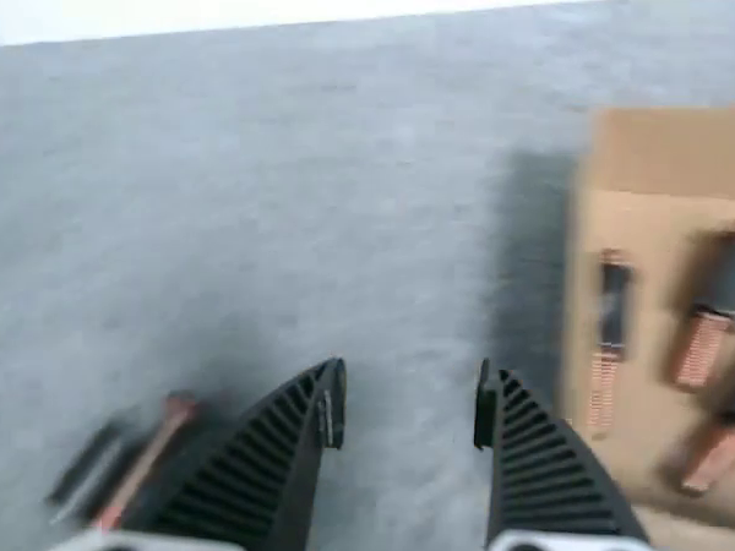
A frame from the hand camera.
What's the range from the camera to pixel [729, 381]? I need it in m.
0.195 m

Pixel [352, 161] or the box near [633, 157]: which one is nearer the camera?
the box near [633, 157]

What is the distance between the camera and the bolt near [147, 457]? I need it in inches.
8.4 in

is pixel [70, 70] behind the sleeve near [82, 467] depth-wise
yes

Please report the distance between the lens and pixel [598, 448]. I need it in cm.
19.2 cm

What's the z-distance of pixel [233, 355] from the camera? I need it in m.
0.241 m

